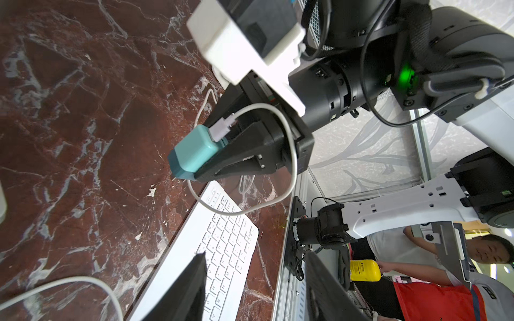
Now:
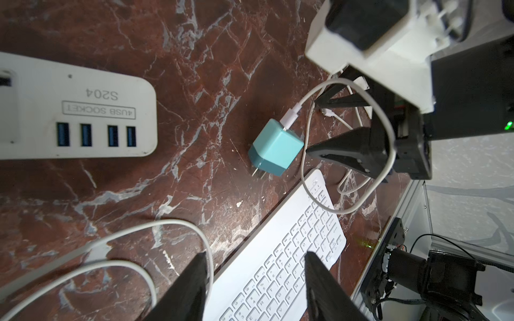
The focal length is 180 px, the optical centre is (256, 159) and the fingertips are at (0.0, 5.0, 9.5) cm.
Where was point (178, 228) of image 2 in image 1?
[64, 288]
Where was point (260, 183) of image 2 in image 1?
[158, 210]
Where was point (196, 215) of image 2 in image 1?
[86, 266]
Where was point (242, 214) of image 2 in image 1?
[145, 244]
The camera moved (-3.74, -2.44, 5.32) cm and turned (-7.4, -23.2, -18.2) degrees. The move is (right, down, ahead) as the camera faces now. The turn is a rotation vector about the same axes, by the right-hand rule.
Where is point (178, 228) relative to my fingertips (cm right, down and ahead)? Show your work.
In image 1: (64, 288)
Lens distortion: small
Without the rotation = (64, 288) rotated by (7.4, 23.2, 18.2) degrees = (166, 192)
Parallax in y = 192 - 228 = -36 px
Pixels from centre = 192 - 159 = 33 px
Depth = (focal length * move down - pixels from centre * move ahead) / parallax = (180 * (-2.44) - 33 * 5.32) / (-36) = (-439.2 - 175.56) / (-36) = -614.76 / (-36) = 17.1 cm
Right of the camera ~ -7.4 cm
Down from the camera ~ 6.1 cm
Offset = (right, down, depth) - fingertips = (-7.4, 6.1, 17.1) - (0.0, 5.0, 9.5) = (-7.4, 1.1, 7.6) cm
Between the fingers? no
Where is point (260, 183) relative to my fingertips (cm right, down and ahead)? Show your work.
In image 1: (158, 210)
Lens distortion: small
Without the rotation = (158, 210) rotated by (7.4, 23.2, 18.2) degrees = (233, 163)
Parallax in x = 233 - 260 = -27 px
Pixels from centre = 233 - 256 = -23 px
Depth = (focal length * move right - pixels from centre * move ahead) / parallax = (180 * (-3.74) - (-23) * 5.32) / (-27) = (-673.2 - (-122.36)) / (-27) = -550.84 / (-27) = 20.4 cm
Right of the camera ~ 0.6 cm
Down from the camera ~ 2.6 cm
Offset = (right, down, depth) - fingertips = (0.6, 2.6, 20.4) - (0.0, 5.0, 9.5) = (0.6, -2.4, 10.9) cm
Between the fingers? no
